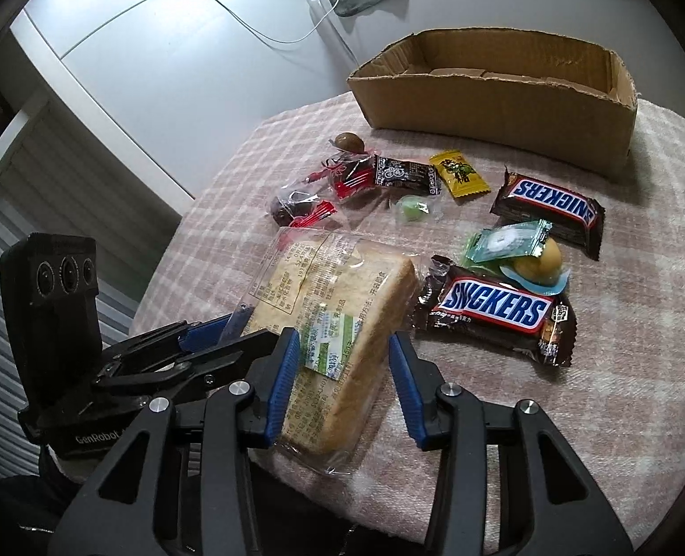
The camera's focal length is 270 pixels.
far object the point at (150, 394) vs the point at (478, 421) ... The point at (150, 394).
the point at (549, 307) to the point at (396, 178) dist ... 133 mm.
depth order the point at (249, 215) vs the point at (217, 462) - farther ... The point at (249, 215).
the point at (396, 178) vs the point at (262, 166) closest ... The point at (396, 178).
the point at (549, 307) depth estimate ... 96 mm.
